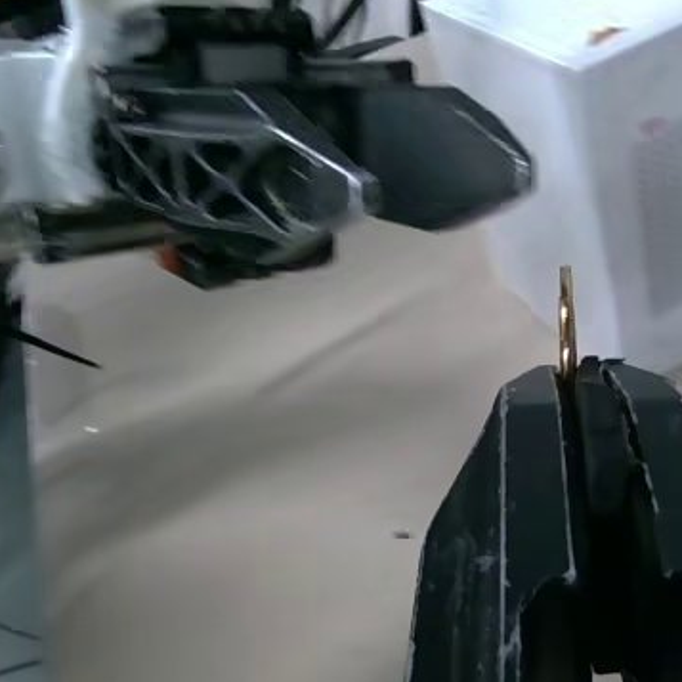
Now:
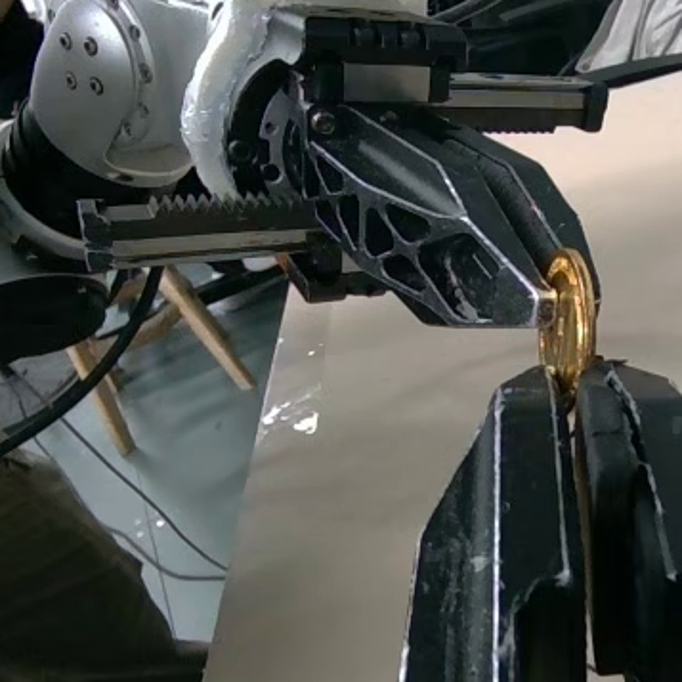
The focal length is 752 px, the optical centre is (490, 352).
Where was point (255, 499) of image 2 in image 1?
[52, 517]
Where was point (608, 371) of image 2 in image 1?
on the gripper
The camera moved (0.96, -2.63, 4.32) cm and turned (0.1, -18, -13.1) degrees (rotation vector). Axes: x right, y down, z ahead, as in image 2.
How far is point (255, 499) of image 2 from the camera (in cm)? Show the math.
In image 1: (52, 517)
Lens distortion: too large to triangulate
Depth ≈ 34.6 cm
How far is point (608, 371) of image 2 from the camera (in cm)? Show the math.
In image 1: it moves with the camera, so can't triangulate
Depth ≈ 8.9 cm
